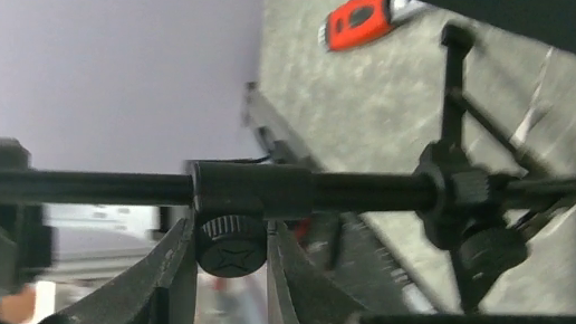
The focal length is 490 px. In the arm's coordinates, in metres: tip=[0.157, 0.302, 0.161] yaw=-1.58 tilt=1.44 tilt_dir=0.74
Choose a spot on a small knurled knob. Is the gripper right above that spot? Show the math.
Small knurled knob: pixel (231, 235)
Going straight down, the gripper lands at: (448, 222)
Gap right in the picture ≈ 0.015 m, after correcting for the viewing angle (in raw pixels, the point is left of the landing spot)
Gap up in the picture ≈ 0.001 m
Picture right, in the arm's axes = (cos(yaw), sin(yaw)) = (cos(-1.58), sin(-1.58)) = (-0.009, -1.000)
Picture up, in the arm's axes = (-sin(yaw), cos(yaw)) = (1.000, -0.009)
Move = gap right × picture right + gap up × picture up = 0.015 × (-0.009, -1.000) + 0.001 × (1.000, -0.009) = (0.001, -0.015) m
New position = tip + move = (0.157, 0.302) + (0.001, -0.015) = (0.158, 0.287) m
Length of the move = √(0.001² + (-0.015)²) = 0.015 m
Lined up (within 0.02 m)? 0.015 < 0.02, so yes
